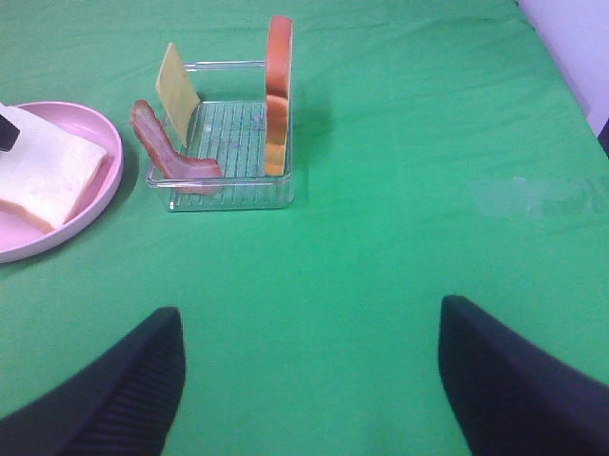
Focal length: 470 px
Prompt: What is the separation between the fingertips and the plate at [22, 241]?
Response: 40.8cm

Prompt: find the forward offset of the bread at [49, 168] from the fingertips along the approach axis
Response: 35.6cm

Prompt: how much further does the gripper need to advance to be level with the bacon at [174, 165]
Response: 36.7cm

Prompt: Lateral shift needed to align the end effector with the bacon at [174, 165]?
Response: 12.3cm left

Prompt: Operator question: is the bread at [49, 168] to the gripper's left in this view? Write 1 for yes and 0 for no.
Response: 1

